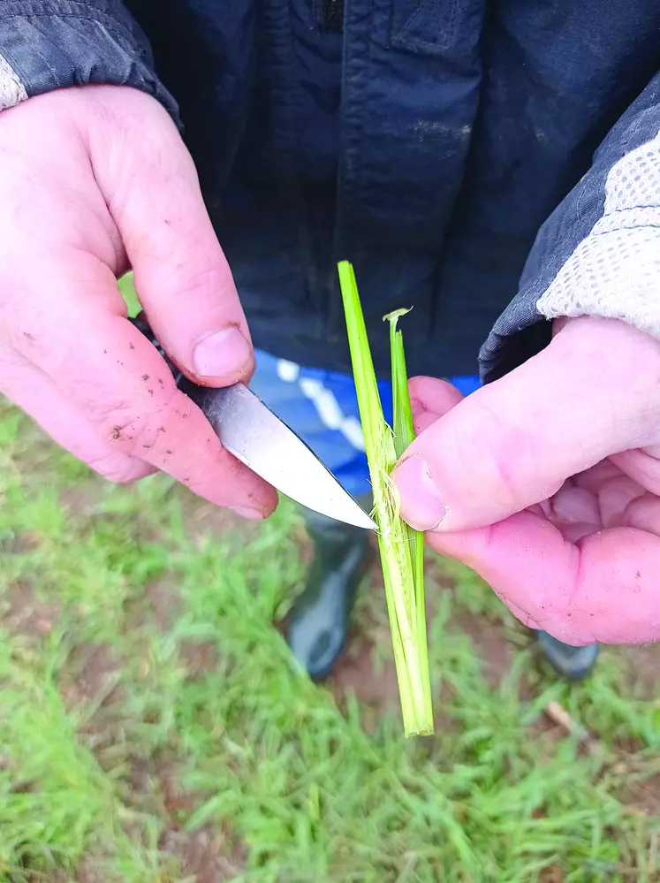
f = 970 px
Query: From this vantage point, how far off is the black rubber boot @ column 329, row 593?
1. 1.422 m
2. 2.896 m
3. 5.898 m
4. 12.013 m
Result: 1. 1.422 m
